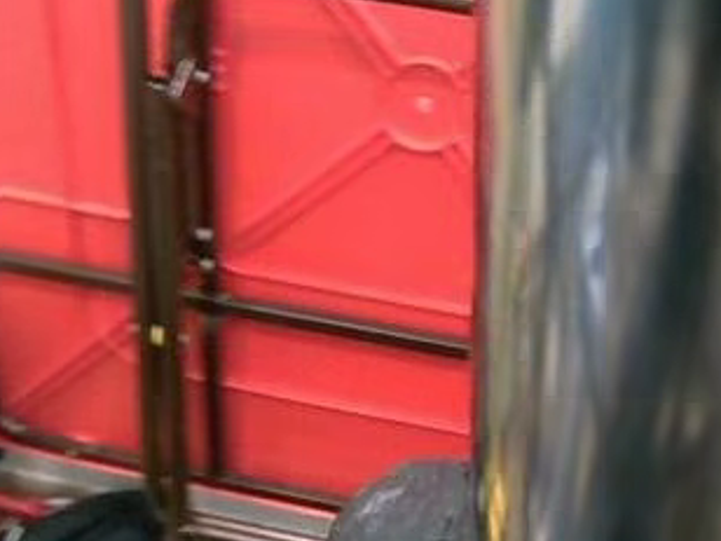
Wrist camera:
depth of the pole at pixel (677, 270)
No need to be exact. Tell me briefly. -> Approximately 5cm.
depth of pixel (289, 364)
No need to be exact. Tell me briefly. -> Approximately 87cm.
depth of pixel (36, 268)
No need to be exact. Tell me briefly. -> Approximately 88cm.
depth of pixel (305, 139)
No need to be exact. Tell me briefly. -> Approximately 76cm.
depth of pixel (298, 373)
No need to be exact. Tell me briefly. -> Approximately 87cm.
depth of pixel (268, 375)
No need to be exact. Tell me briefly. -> Approximately 88cm.
